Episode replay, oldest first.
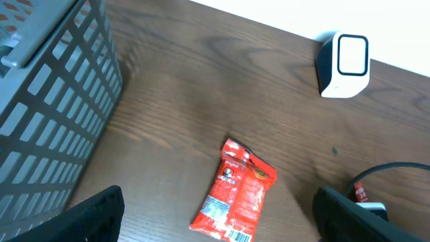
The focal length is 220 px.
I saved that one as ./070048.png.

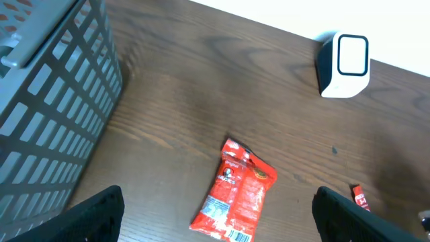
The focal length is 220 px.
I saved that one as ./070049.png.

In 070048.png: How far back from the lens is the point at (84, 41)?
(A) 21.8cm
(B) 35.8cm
(A)

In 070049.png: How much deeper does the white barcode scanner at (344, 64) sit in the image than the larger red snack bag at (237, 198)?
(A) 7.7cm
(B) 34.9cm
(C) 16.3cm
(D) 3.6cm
(A)

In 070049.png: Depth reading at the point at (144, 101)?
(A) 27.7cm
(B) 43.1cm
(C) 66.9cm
(B)

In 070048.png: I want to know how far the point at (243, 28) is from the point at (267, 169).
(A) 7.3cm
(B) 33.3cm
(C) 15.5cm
(B)

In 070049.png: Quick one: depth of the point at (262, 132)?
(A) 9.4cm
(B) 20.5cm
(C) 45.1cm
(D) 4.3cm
(C)

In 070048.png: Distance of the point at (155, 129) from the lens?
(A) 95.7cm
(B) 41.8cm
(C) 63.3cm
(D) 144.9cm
(B)

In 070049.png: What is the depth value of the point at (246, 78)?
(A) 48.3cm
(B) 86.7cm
(A)

